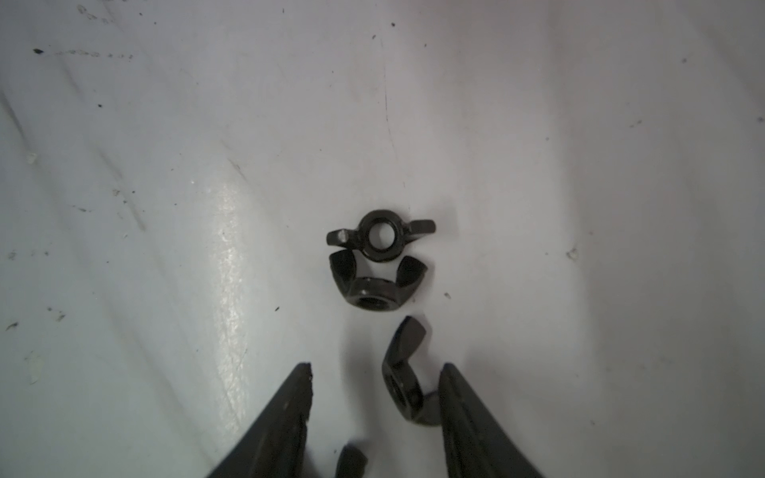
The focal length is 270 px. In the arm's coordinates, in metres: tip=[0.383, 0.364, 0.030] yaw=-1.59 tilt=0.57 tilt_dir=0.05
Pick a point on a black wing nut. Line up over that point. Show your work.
Black wing nut: pixel (403, 373)
Spot straight below the gripper: (377, 365)
Offset right in the image: about 0.010 m
Offset up in the image: about 0.002 m
Image right, in the arm's axes = (cos(yaw), sin(yaw)) = (cos(-1.59), sin(-1.59)) = (-0.019, -1.000)
Image up, in the arm's axes = (-sin(yaw), cos(yaw)) = (1.000, -0.019)
Move = offset right * image right + offset up * image up = 0.010 * (-0.019, -1.000) + 0.002 * (1.000, -0.019) = (0.002, -0.010) m
Target = tip + move = (0.383, 0.364) + (0.002, -0.010) = (0.385, 0.354) m
Distance to move = sqrt(0.002^2 + (-0.010)^2) = 0.010 m
Lined up to begin with (within 0.02 m)? 0.010 < 0.02, so yes
